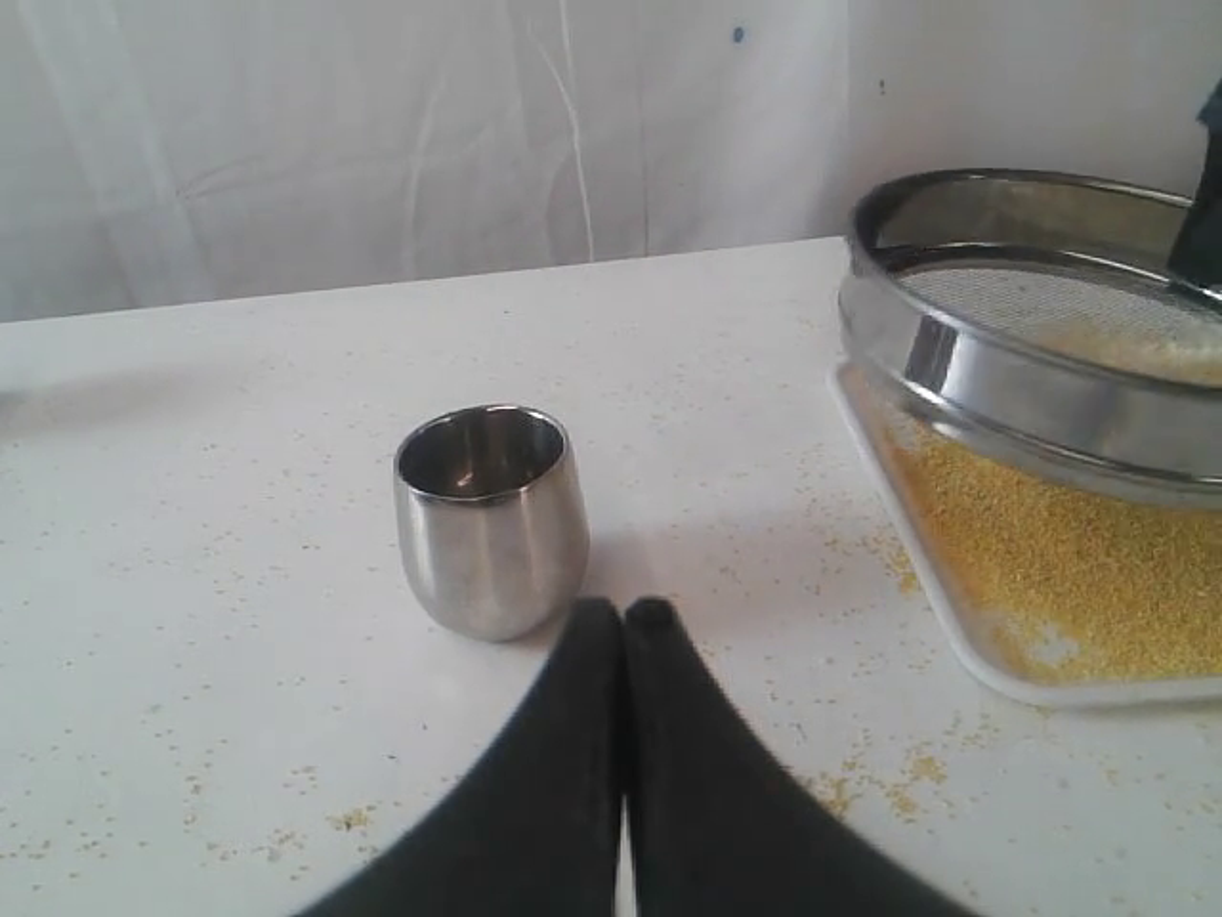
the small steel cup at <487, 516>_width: 71 mm.
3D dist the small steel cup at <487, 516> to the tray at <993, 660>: 195 mm.
